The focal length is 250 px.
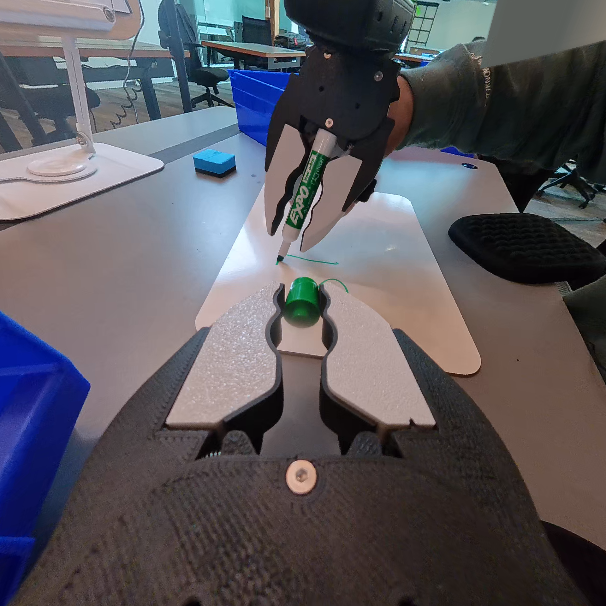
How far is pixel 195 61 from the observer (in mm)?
3205

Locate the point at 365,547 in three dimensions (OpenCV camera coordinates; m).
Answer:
(0.010, 0.040, 0.041)

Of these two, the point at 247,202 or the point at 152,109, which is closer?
the point at 247,202

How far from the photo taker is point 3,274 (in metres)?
0.22

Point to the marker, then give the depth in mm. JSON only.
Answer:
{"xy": [303, 196], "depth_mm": 223}

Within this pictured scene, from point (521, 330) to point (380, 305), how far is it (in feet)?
0.43

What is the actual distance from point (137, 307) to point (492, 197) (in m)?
0.57

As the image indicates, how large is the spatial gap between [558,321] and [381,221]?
0.713 ft

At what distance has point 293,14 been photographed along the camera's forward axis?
0.12m

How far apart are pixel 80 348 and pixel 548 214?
327.5 cm

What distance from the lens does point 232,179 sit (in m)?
0.40

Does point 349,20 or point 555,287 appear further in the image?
point 555,287

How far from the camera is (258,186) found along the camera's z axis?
388mm

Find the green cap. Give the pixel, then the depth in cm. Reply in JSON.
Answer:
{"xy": [301, 306], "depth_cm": 11.9}

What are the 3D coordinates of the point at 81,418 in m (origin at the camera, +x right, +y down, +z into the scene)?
(-0.129, 0.067, 0.148)

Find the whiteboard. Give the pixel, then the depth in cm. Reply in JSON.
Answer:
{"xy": [410, 311], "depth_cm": 23.4}

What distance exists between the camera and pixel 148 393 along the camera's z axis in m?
0.07

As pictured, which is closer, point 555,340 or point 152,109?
point 555,340

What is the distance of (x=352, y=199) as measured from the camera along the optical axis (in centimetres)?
21.3

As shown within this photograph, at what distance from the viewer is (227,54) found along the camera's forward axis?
273.1 cm
